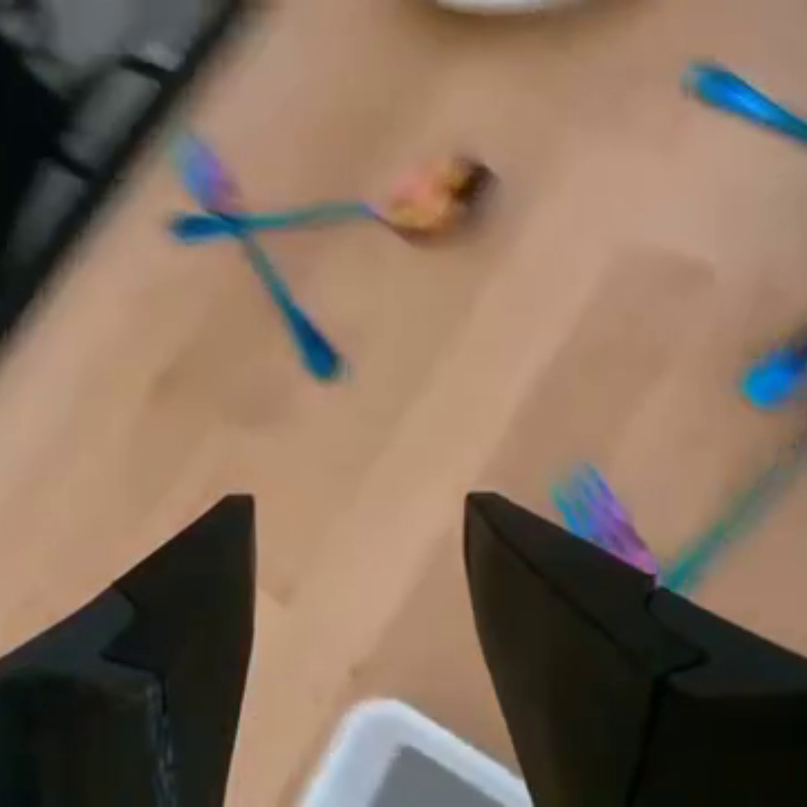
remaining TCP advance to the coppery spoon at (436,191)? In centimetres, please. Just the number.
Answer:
31.9
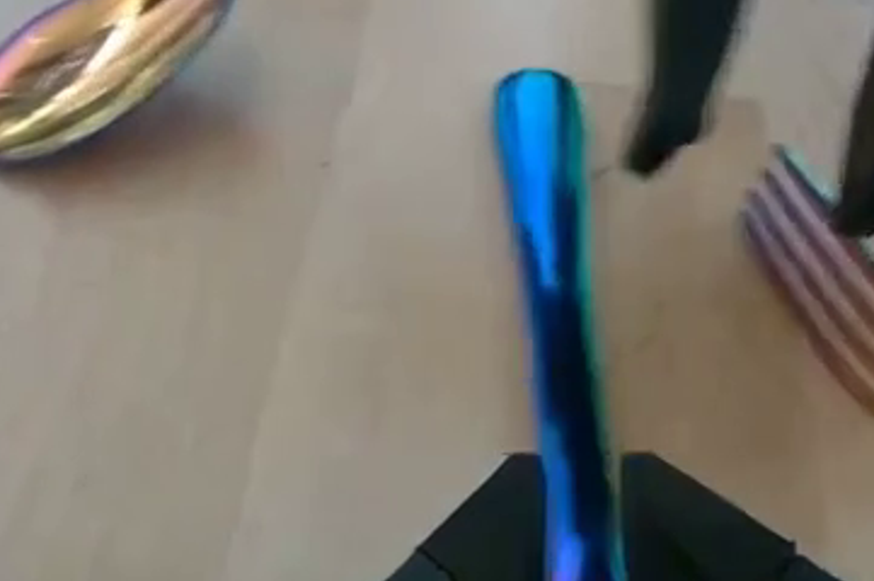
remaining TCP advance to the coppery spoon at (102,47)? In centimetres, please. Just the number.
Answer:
6.4
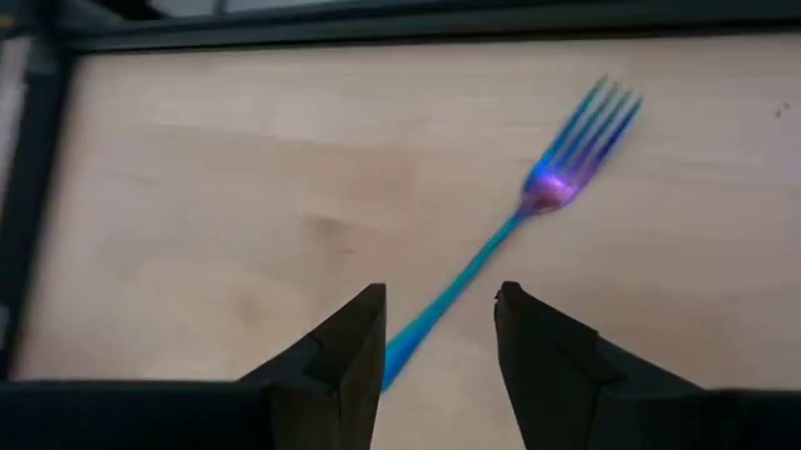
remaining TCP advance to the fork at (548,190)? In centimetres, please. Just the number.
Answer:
9.7
